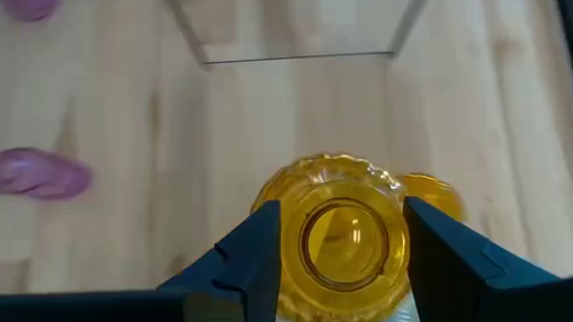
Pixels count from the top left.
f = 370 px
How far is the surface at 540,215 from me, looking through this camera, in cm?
about 38.8 cm

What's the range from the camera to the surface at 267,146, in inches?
about 14.7 in

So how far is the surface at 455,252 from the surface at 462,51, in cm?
about 43.5 cm

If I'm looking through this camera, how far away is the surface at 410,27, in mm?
about 442 mm

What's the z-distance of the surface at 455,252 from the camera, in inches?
about 2.7 in

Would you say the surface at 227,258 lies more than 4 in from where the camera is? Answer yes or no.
no

